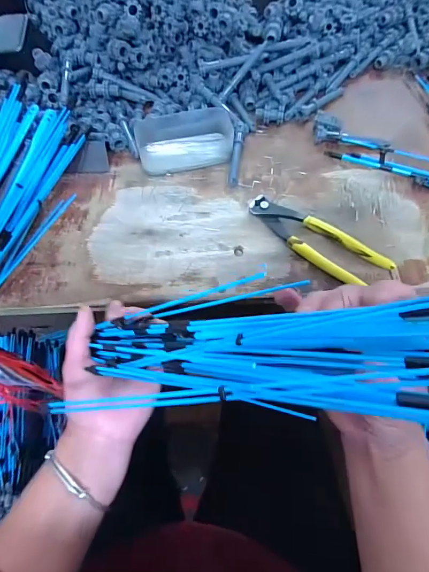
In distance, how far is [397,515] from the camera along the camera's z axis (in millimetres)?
239

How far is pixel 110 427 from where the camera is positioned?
11.12 inches

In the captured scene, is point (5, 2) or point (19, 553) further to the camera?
point (5, 2)

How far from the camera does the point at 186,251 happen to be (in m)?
0.404

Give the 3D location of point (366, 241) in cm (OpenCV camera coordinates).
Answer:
(17.1, -5.0, 40.9)

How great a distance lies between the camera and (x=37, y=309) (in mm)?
378

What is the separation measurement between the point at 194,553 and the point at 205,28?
62.4 cm

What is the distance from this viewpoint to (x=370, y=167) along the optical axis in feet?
1.491

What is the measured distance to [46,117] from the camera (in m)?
0.406

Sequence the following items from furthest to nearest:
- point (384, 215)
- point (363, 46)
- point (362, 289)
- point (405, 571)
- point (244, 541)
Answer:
point (363, 46) → point (384, 215) → point (244, 541) → point (405, 571) → point (362, 289)

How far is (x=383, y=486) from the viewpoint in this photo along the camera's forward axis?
24.2 centimetres

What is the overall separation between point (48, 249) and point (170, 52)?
0.339 meters

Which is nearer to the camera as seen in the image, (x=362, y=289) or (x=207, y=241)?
(x=362, y=289)

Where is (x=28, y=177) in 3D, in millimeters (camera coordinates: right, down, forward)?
(-202, -118, 394)

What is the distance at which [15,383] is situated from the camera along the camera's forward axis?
0.581 m

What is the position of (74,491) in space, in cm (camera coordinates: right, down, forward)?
(-10.2, 15.0, 26.5)

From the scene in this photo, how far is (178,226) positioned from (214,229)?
4.2cm

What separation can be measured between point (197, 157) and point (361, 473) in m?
0.386

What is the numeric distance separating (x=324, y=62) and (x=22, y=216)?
0.469 meters

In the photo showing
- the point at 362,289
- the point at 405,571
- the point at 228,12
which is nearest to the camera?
the point at 362,289

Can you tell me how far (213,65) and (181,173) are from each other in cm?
16.7

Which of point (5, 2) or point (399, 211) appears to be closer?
point (399, 211)

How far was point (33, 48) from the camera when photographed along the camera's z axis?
47.7cm
